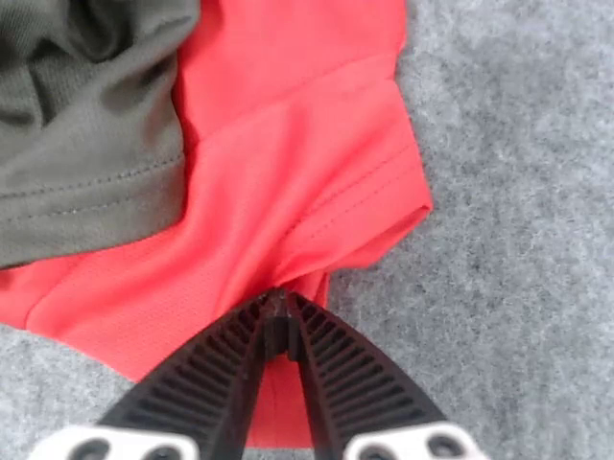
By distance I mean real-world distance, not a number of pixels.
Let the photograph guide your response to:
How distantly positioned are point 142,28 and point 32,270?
8.1 centimetres

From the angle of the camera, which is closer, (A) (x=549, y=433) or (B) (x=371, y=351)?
(B) (x=371, y=351)

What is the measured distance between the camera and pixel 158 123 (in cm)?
13.0

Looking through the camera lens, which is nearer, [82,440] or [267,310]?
[82,440]

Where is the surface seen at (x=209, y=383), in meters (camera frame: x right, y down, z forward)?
(-0.021, 0.031, 0.087)

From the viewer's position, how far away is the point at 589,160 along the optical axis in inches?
5.75

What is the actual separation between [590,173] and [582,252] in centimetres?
2.7

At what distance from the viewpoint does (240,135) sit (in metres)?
0.13

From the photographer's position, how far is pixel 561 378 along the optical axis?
138 mm

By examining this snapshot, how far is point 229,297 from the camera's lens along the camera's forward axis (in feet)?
0.42

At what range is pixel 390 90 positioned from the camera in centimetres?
13.6

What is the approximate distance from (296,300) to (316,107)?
0.198 feet

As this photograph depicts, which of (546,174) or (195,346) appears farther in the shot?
(546,174)

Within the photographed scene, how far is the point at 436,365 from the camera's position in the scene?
137 millimetres

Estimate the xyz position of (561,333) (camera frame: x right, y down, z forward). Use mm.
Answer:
(79, 33, 140)

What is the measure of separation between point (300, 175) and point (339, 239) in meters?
0.02

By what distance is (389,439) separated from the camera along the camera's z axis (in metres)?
0.07

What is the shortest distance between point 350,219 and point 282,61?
0.188 ft

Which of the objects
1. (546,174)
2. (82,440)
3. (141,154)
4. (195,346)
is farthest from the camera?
(546,174)

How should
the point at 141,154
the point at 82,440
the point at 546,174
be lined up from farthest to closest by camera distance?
the point at 546,174 > the point at 141,154 > the point at 82,440

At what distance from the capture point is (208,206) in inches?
5.10

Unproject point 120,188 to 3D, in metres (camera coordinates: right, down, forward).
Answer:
(-0.054, -0.012, 0.120)

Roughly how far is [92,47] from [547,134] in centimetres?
14.9
